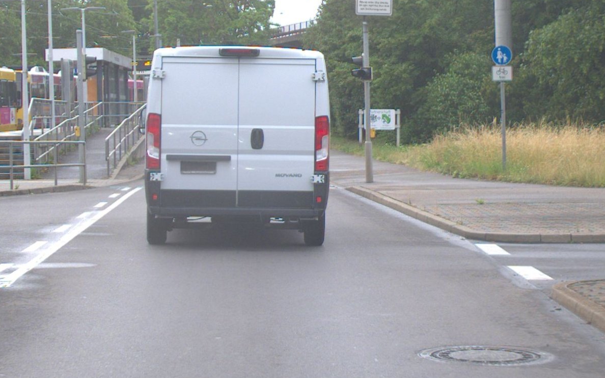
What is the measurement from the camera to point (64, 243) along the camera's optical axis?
718 inches

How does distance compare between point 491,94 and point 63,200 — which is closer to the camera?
point 63,200

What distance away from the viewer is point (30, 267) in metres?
15.5

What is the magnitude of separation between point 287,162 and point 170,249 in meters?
1.57

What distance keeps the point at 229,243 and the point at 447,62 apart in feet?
133

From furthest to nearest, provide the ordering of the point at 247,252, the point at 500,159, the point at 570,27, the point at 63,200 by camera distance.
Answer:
1. the point at 570,27
2. the point at 500,159
3. the point at 63,200
4. the point at 247,252

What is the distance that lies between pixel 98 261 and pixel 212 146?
2505 millimetres

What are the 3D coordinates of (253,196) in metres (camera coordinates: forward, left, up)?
(18.39, 0.52, -0.08)

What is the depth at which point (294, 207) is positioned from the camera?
18.3 m

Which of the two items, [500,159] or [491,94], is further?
[491,94]

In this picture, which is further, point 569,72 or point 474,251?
point 569,72

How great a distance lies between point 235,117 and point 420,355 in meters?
8.03

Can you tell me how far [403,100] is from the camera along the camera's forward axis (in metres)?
57.9

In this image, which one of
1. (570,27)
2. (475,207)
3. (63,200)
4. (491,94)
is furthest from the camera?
(491,94)

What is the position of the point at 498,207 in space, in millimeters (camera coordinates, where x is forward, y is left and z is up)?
(24495, -2749, -255)

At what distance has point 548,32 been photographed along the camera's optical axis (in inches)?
1924

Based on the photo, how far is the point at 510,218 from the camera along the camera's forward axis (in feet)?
73.4

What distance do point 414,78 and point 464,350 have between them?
4613 centimetres

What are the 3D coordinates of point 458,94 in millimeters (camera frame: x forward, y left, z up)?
(54853, -4890, 2952)

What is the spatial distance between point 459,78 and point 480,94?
138 centimetres

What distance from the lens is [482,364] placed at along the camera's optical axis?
33.8 feet

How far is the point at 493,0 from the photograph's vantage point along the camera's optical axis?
5742cm

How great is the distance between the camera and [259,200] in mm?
18327
